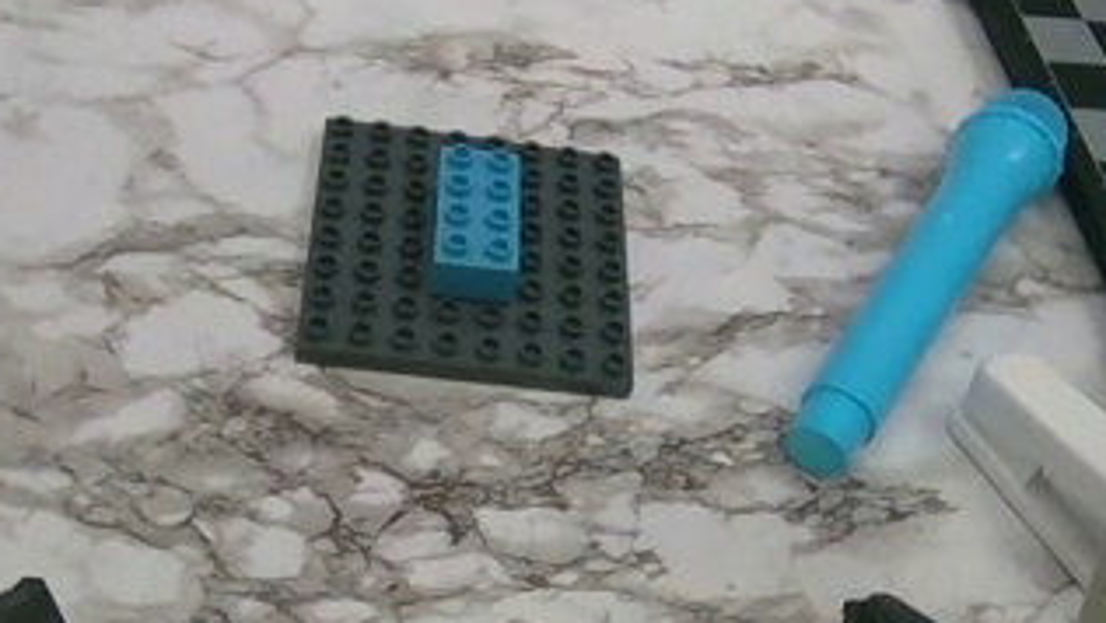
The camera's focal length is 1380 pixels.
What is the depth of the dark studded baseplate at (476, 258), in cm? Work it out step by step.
True size ≈ 12.5 cm
Edge pixels: (310, 239), (623, 275)
Size in the image = sqrt((623 - 310)^2 + (275 - 239)^2) = 315 px
Depth = focal length * true size / size in the image = 1380 * 12.5 / 315 = 54.8 cm
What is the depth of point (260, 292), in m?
0.528
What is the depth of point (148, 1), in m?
0.619
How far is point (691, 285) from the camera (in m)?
0.569
